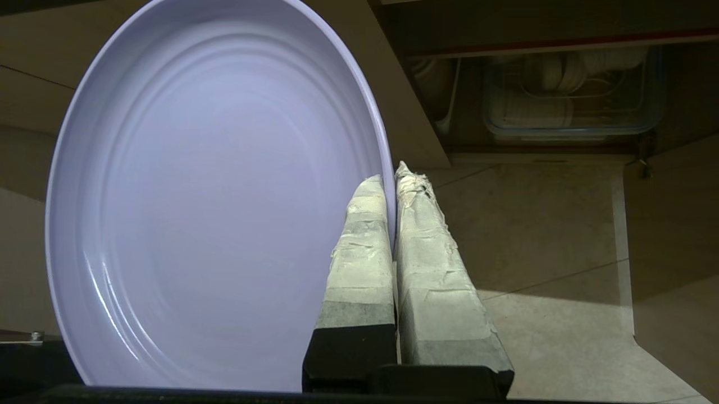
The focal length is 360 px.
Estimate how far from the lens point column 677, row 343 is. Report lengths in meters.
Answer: Point column 677, row 343 appears at a camera distance of 0.639 meters.
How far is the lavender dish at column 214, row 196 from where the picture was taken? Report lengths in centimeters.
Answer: The z-distance from the camera to the lavender dish at column 214, row 196 is 18.1 centimeters.
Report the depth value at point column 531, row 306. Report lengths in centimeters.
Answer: Looking through the camera, point column 531, row 306 is about 94.2 centimeters away.
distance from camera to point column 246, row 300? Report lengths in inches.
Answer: Along the camera's viewing axis, point column 246, row 300 is 6.8 inches out.
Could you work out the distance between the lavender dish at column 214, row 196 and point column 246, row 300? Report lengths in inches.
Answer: Measured in 3D, the distance from the lavender dish at column 214, row 196 to point column 246, row 300 is 2.1 inches.
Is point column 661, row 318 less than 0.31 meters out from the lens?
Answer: no
